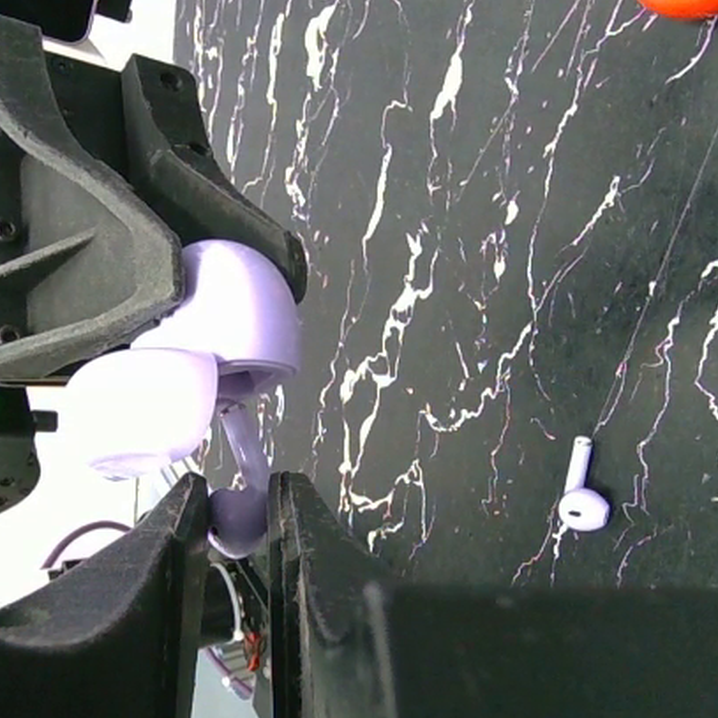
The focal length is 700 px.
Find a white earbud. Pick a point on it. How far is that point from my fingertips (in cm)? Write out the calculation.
Where the fingertips would meet: pixel (240, 483), depth ≈ 14.9 cm
White earbud: pixel (584, 512), depth ≈ 24.4 cm
Ahead = object depth − fingertip depth = 24.4 − 14.9 = 9.5 cm
Right of the fingertips ≈ 11.6 cm
Down from the fingertips ≈ 2.1 cm
Distance = √(ahead² + right² + down²) = √(9.5² + 11.6² + 2.1²) = 15.1 cm
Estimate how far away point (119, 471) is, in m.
0.14
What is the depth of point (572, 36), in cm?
24.2
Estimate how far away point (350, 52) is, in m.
0.36
